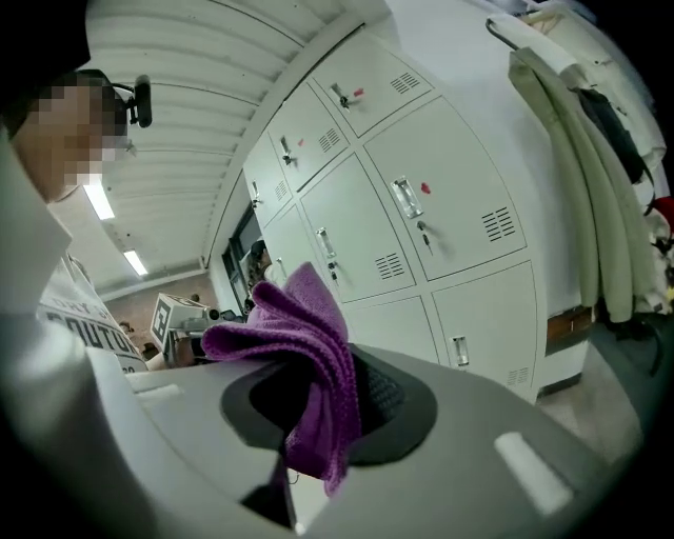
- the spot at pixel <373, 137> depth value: 37.4 cm
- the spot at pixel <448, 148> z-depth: 28.1 cm
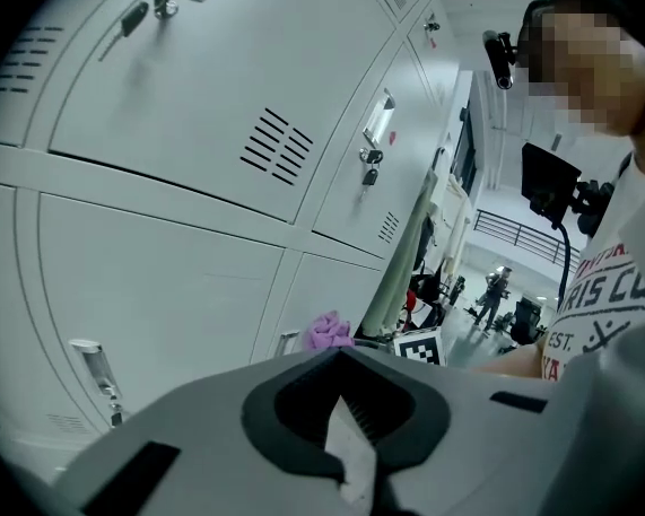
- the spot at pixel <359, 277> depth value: 37.0 cm
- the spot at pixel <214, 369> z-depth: 20.6 cm
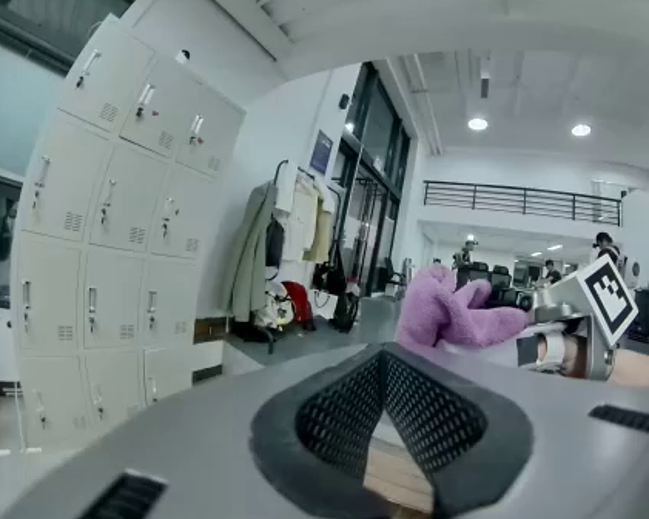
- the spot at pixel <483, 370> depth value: 7.0 cm
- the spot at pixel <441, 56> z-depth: 317.7 cm
